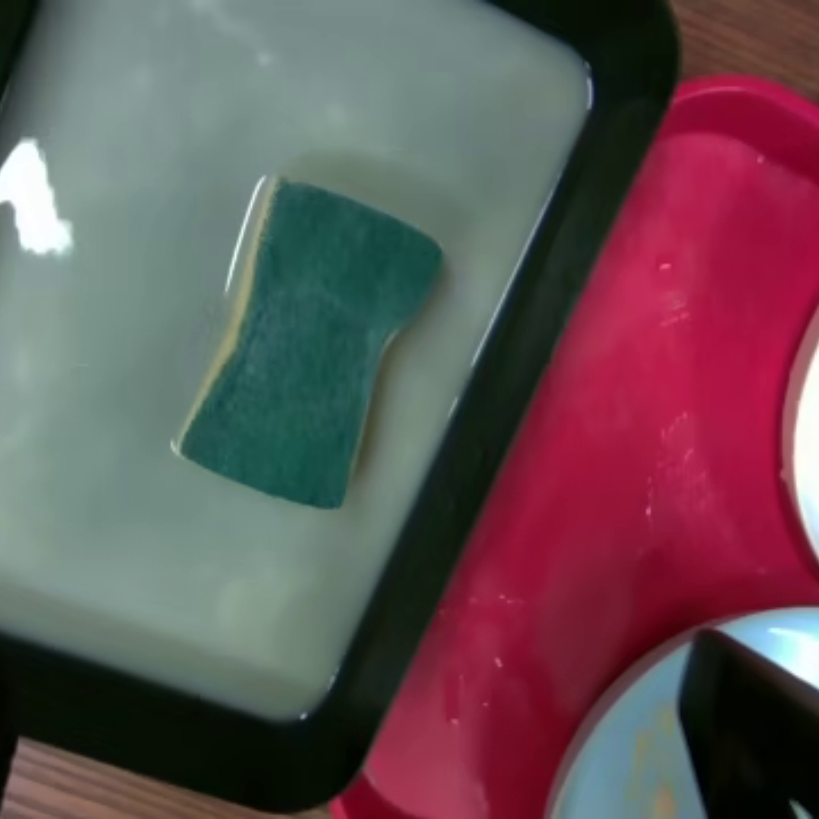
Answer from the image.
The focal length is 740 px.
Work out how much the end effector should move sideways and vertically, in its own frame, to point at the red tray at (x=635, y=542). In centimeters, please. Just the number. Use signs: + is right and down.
[10.7, 9.2]
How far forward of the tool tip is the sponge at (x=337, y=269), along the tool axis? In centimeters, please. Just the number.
14.1
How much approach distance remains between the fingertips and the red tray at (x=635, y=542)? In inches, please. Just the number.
6.1
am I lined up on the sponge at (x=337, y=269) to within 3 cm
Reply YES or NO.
YES
